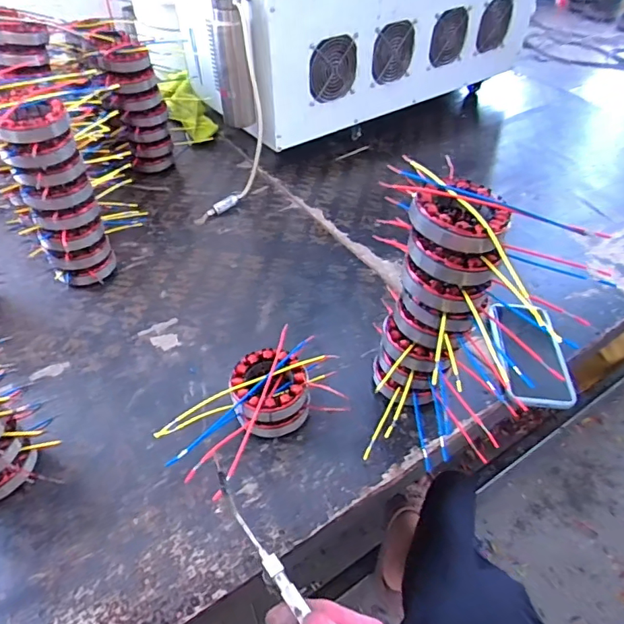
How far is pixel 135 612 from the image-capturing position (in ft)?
1.400

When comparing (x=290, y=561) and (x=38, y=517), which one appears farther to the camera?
(x=290, y=561)

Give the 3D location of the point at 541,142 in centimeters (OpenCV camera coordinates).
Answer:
(50.9, -37.6, 106.8)

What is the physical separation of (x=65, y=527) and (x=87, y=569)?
0.168ft

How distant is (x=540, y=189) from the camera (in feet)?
3.308

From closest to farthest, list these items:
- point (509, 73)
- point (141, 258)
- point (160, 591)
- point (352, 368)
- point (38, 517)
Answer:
point (160, 591), point (38, 517), point (352, 368), point (141, 258), point (509, 73)

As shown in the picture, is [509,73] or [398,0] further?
[509,73]

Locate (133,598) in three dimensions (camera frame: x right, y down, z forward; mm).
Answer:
(-161, 258, 435)

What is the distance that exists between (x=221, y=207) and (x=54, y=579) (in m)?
0.605

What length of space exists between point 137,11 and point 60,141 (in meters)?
0.783

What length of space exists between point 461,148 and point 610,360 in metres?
0.605

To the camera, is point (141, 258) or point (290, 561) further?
point (290, 561)

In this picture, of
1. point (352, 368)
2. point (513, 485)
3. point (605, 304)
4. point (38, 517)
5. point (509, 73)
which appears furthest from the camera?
point (509, 73)

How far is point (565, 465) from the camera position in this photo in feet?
3.568

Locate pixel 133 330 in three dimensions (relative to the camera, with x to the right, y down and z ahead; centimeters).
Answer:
(-24.7, 2.6, 66.5)

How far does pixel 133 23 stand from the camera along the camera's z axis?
1208 mm

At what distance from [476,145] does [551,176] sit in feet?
0.550

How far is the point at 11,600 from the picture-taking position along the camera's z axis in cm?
43.2

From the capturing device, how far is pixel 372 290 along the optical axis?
0.713 metres

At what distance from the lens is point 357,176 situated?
959mm

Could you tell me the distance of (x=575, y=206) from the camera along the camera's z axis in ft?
2.950

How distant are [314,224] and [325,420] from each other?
388 mm

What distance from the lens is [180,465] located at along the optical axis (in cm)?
52.3
